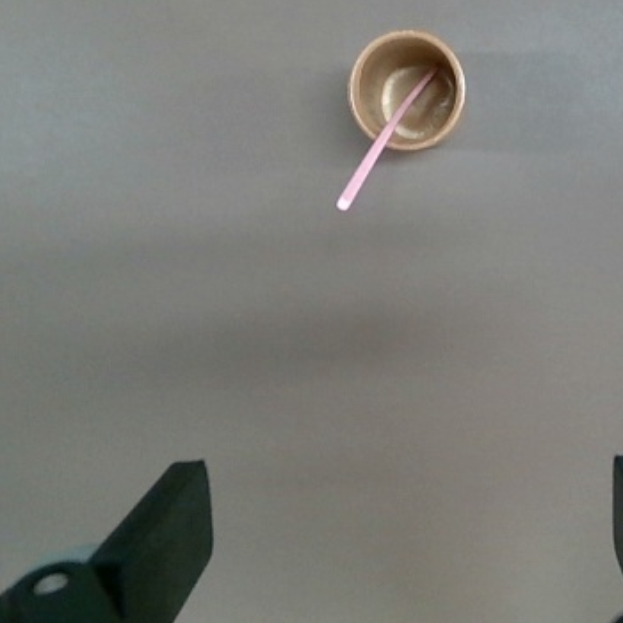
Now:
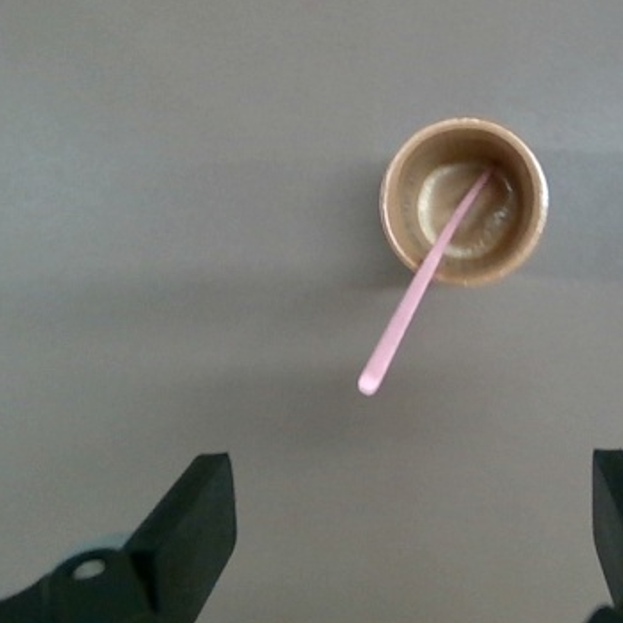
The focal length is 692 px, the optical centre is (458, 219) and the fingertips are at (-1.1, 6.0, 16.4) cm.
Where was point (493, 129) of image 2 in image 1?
[426, 37]
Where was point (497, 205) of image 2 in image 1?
[442, 97]
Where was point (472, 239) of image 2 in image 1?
[423, 124]
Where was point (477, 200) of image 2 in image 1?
[424, 93]
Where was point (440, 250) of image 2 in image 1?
[391, 127]
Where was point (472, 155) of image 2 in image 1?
[420, 59]
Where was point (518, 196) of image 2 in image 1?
[454, 89]
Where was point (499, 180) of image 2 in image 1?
[442, 78]
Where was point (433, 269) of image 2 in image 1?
[386, 140]
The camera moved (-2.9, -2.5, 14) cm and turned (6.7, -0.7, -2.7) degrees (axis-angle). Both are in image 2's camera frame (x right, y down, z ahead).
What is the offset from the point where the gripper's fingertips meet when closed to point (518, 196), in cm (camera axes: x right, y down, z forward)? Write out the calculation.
Match in image 1: (454, 89)
Lens distortion: small
With the camera's turn undone = (454, 89) rotated by (-6.7, 0.7, 2.7) degrees = (467, 171)
Parallax in x = 467 - 518 = -51 px
Pixels from centre = 467 - 458 = 9 px
Depth = (focal length · move right - pixels from centre · move ahead) / parallax = (692 · (-2.9) - 9 · 14) / (-51) = (-2006.8 - 126) / (-51) = -2132.8 / (-51) = 41.8 cm
Right of the camera = (x - centre x) · depth / focal length = (518 - 458) · 41.8 / 692 = 3.6 cm
Down from the camera = (y - centre y) · depth / focal length = (196 - 219) · 41.8 / 692 = -1.4 cm
Offset = (right, down, depth) - fingertips = (3.6, -1.4, 41.8) - (-1.1, 6.0, 16.4) = (4.7, -7.4, 25.4) cm
Between the fingers? no
